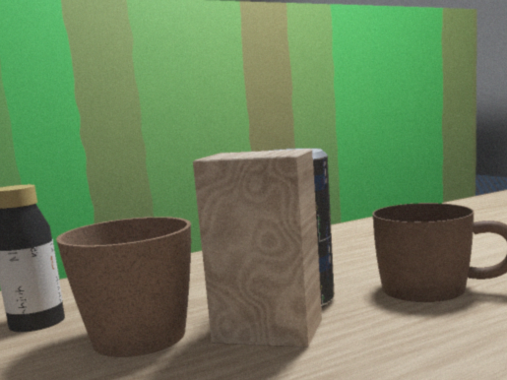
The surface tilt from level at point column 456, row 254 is 85 deg.
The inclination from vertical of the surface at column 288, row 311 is 0 deg.
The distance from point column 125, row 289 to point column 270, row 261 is 9.4 centimeters.
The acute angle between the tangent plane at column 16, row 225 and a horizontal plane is 69 deg.
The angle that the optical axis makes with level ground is 8 deg.
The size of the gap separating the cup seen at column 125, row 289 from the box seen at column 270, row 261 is 1.3 centimeters.
